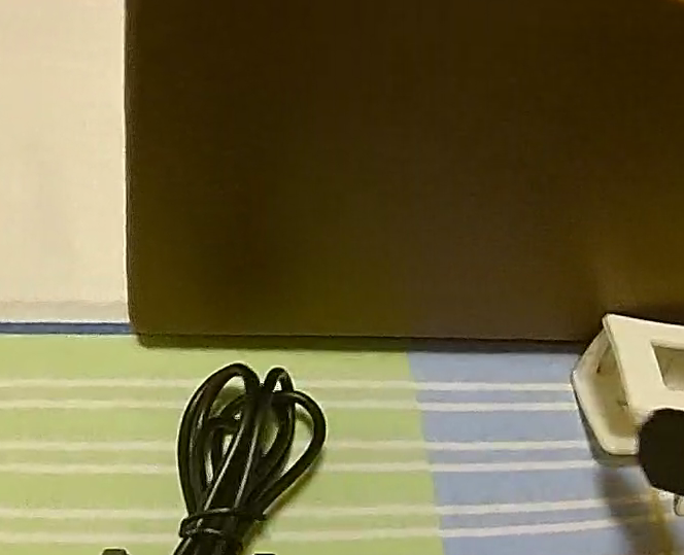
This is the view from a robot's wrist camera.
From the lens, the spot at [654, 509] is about 8.0 in away.
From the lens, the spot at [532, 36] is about 4.9 in away.
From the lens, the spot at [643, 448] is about 7.0 in away.
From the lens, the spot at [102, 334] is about 7.6 in away.
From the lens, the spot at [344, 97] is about 5.2 in away.
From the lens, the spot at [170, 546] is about 6.5 in away.
